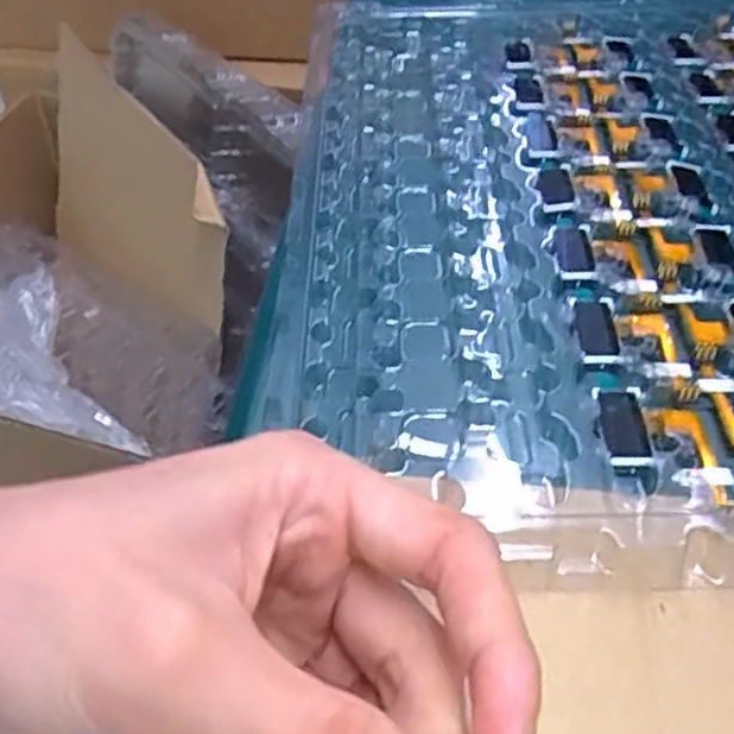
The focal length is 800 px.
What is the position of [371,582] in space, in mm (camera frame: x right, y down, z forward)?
(1, 49, 192)

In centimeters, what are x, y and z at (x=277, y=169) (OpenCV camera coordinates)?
(-7.6, -16.8, 66.5)

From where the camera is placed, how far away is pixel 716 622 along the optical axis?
241 millimetres

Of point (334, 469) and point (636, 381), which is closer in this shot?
point (334, 469)

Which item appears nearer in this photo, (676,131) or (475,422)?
(475,422)

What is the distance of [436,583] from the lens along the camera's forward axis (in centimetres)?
17.4

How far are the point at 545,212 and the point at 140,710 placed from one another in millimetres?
280

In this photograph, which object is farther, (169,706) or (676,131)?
(676,131)

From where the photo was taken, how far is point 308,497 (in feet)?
0.583

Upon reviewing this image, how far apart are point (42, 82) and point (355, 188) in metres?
0.597

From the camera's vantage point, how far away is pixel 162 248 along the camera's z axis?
73.4 centimetres

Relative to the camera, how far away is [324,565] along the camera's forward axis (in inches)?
7.24

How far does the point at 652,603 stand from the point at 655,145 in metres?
0.237

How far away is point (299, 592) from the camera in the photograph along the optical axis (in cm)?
18.7

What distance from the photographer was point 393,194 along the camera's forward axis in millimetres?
374

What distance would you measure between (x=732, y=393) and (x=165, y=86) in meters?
0.619

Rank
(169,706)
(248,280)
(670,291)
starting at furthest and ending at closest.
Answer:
(248,280)
(670,291)
(169,706)

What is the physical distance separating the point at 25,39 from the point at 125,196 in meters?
0.239

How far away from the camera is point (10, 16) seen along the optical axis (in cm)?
80.7

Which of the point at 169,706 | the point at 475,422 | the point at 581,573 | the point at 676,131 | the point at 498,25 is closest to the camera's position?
the point at 169,706

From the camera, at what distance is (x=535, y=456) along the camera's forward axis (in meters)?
0.275

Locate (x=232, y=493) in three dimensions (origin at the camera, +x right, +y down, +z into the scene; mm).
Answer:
(-29, 26, 175)

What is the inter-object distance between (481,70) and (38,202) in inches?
21.31
